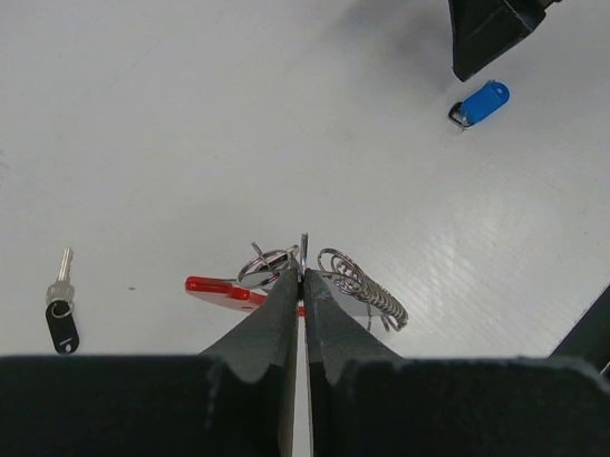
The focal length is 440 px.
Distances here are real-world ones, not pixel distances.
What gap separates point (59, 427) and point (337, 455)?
0.093 ft

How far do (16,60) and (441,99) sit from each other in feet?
1.421

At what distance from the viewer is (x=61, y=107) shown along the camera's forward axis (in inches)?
16.90

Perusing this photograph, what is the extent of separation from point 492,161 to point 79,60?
409 mm

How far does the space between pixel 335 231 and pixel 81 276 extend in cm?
22.2

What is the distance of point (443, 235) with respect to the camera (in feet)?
1.124

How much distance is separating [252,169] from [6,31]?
0.333 meters

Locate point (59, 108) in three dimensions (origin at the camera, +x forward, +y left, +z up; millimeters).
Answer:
(429, 243, 119)

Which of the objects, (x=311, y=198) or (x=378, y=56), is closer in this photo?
(x=311, y=198)

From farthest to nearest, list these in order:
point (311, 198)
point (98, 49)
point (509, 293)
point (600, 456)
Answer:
point (98, 49) → point (311, 198) → point (509, 293) → point (600, 456)

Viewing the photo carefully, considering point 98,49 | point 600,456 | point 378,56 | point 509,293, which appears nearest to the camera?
point 600,456

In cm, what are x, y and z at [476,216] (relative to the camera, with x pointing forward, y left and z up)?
(34.3, -13.5, 0.9)

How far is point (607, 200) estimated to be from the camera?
1.091 feet

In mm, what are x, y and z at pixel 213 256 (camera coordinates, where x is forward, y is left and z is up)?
(365, 76, -24)

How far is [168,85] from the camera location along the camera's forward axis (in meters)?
0.418

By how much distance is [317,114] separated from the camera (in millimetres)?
388

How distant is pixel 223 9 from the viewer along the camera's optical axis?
435 millimetres

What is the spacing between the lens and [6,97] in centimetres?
44.3

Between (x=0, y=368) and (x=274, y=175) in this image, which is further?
(x=274, y=175)

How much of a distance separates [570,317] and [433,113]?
192 millimetres

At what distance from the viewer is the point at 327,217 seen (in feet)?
1.181

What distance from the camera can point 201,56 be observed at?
0.422m
